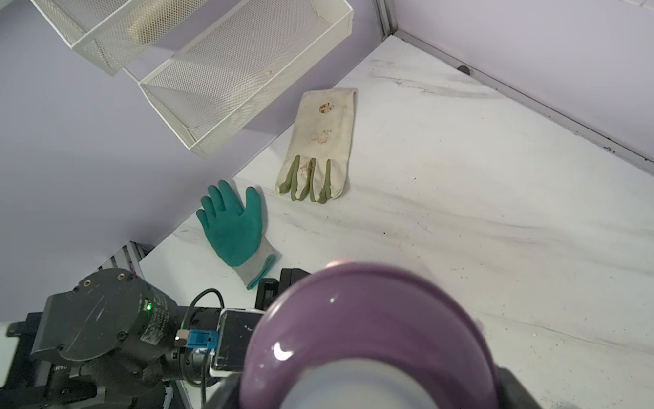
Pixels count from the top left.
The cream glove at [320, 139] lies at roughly 66.0 centimeters from the camera.
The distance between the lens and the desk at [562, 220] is 43.4 centimeters.
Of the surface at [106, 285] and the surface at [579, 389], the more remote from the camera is the surface at [579, 389].
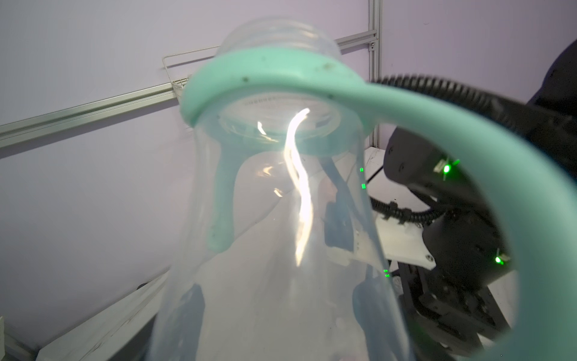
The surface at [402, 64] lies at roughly 69.5 centimeters from the camera.
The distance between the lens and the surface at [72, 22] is 34.3 centimeters.
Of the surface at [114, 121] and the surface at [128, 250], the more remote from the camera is the surface at [128, 250].
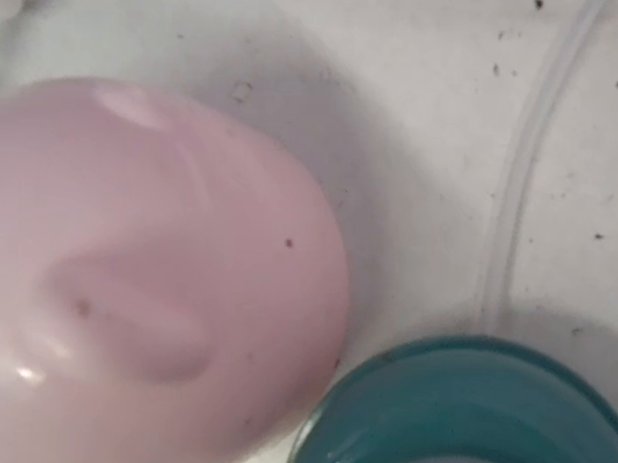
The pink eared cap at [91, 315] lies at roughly 7.9 centimeters from the camera.
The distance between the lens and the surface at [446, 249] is 11.3 centimeters.
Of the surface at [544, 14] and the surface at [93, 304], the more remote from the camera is the surface at [544, 14].
